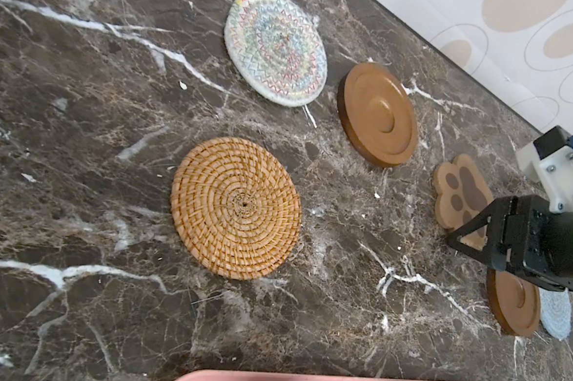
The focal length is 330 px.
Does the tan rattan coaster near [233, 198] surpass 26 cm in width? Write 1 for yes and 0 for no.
0
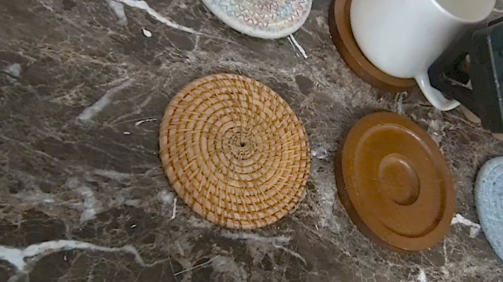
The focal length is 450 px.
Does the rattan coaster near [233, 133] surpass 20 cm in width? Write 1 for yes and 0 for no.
0
